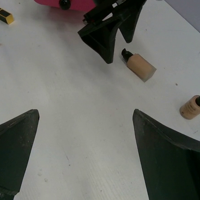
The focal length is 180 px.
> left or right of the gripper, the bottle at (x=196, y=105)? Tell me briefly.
Right, no doubt.
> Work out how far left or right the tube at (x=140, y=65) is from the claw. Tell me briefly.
5 in to the right or so.
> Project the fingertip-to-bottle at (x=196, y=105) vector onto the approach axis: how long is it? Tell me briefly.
Approx. 5 in.
